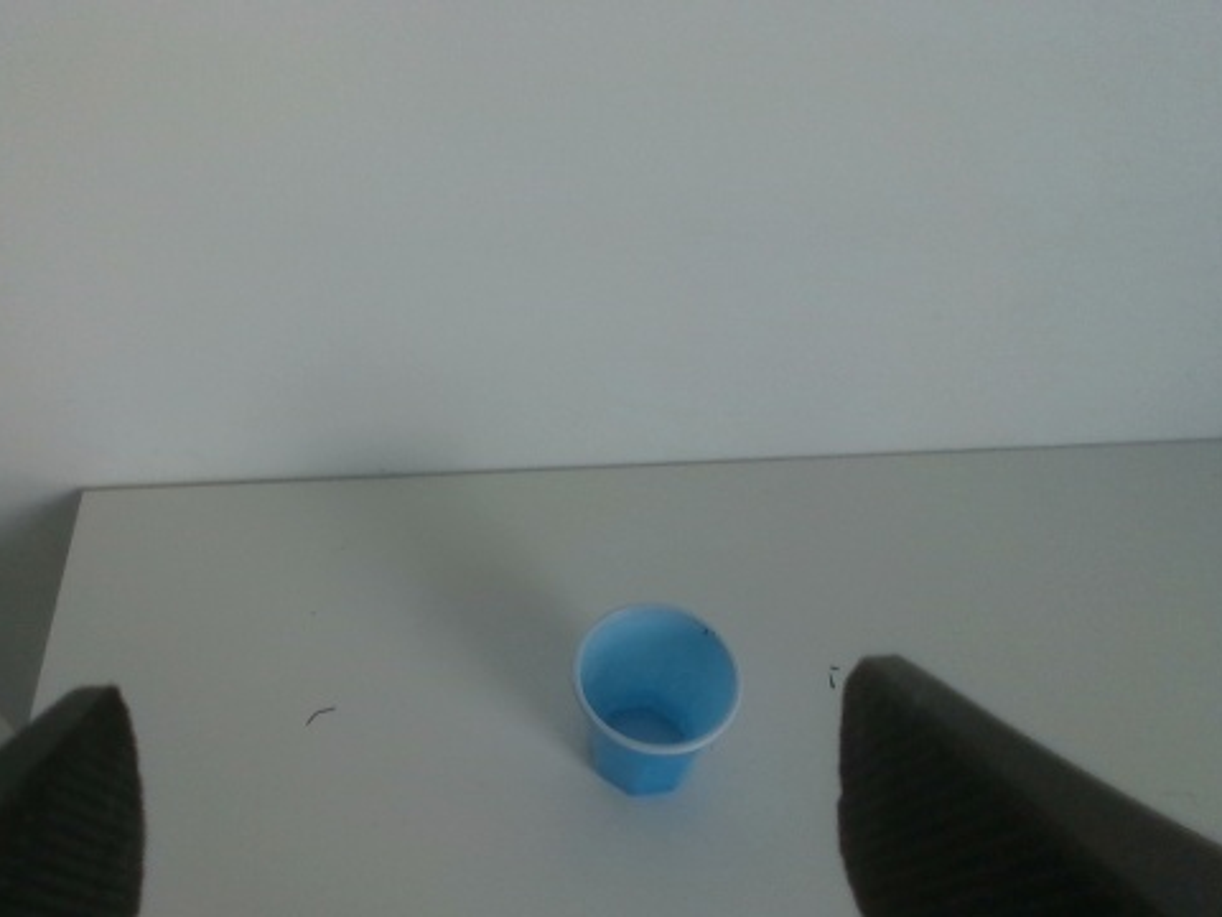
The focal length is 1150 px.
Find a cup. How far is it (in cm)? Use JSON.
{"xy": [655, 699], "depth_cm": 55.2}
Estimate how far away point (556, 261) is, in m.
0.538
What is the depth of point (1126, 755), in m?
0.543
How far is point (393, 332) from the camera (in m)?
0.575
